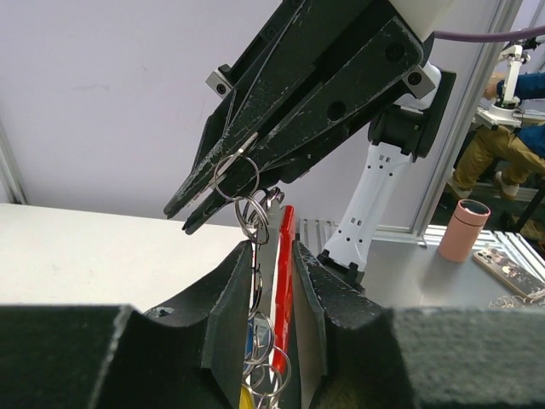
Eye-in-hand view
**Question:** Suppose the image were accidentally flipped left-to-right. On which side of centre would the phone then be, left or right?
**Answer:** Left

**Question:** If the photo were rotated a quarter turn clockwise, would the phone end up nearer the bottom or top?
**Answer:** Bottom

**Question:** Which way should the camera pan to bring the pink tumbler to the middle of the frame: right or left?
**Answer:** Right

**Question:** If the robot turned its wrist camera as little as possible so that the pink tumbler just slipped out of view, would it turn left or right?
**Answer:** Left

